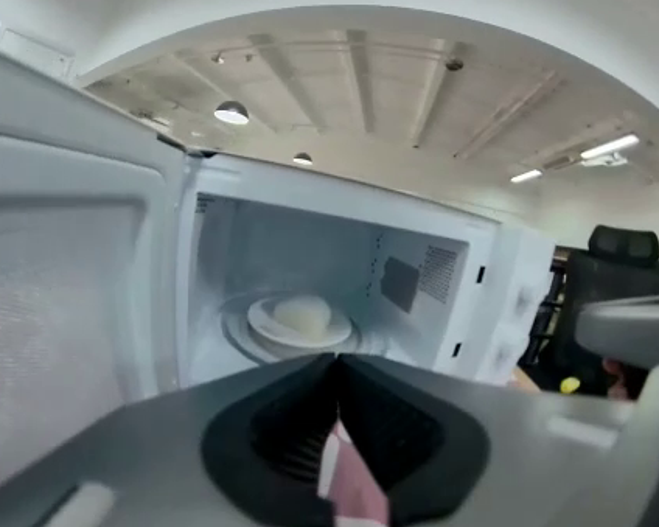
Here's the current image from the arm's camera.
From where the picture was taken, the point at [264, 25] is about 42.4 in away.
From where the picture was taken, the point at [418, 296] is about 13.3 in away.
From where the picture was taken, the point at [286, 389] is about 3.2 in away.
